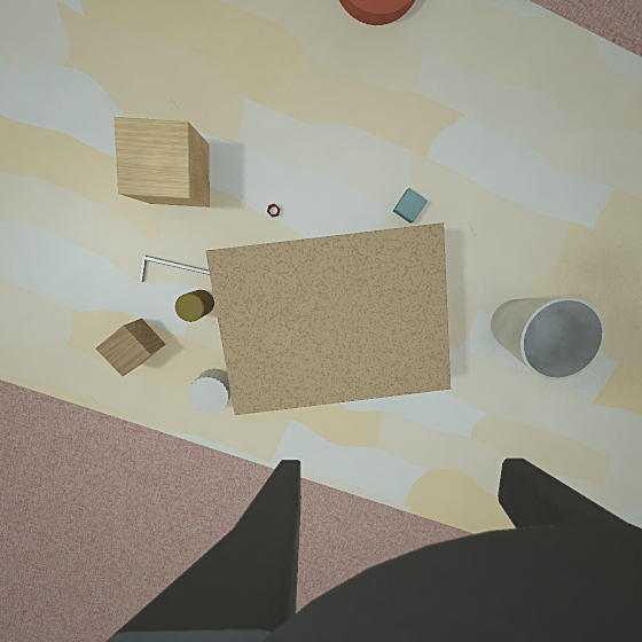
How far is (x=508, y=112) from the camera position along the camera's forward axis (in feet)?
1.201

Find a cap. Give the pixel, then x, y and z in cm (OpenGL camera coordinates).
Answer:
(210, 392), at (-12.5, -8.1, -38.6)

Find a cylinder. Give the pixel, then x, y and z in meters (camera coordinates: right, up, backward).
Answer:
(194, 305), at (-0.131, 0.016, -0.354)

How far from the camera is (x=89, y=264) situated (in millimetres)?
384

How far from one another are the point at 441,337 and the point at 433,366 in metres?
0.031

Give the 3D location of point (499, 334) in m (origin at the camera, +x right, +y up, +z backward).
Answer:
(0.201, -0.015, -0.386)

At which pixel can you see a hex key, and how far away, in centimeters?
[167, 263], 38.1 centimeters

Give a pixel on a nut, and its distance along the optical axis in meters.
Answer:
(269,208), 0.372 meters

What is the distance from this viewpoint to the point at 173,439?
4.449ft

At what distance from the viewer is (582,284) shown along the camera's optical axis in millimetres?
405

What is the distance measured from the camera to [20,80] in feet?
1.137

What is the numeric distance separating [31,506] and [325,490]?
1.199 metres

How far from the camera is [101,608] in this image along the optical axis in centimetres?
150.1

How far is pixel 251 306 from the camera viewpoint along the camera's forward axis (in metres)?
0.332

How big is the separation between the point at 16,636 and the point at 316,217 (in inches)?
91.57

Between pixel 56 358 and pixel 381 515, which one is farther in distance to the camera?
pixel 381 515

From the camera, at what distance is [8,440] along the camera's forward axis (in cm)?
133.6

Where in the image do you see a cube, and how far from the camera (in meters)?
(162, 162), 0.306 meters

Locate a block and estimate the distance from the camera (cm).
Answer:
(409, 205), 36.7 cm

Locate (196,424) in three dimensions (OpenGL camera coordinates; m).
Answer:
(-0.155, -0.129, -0.425)

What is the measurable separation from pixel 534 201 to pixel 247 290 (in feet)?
1.096

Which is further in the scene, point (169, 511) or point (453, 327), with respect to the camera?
point (169, 511)

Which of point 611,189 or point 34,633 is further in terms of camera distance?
point 34,633
